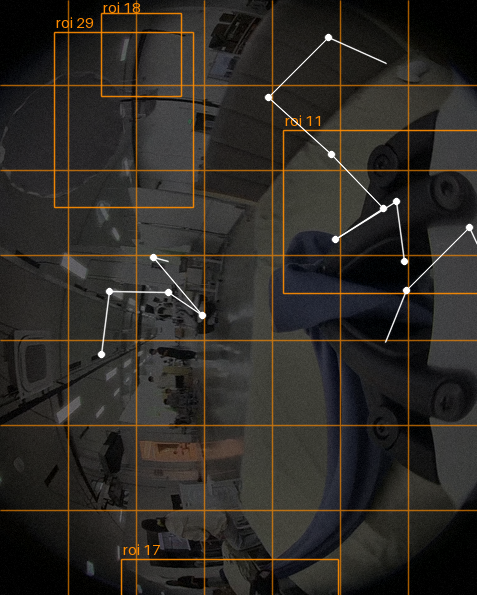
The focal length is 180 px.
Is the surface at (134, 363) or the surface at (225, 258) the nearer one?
surface at (225, 258)
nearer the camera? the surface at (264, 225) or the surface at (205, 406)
surface at (264, 225)
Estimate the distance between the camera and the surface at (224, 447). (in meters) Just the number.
2.57
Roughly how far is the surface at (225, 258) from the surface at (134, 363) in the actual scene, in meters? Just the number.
6.64
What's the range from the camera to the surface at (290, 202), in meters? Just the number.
0.60
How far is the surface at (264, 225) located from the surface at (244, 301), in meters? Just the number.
1.57
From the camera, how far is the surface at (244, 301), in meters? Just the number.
2.32
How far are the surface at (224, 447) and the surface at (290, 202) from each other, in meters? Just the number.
3.82
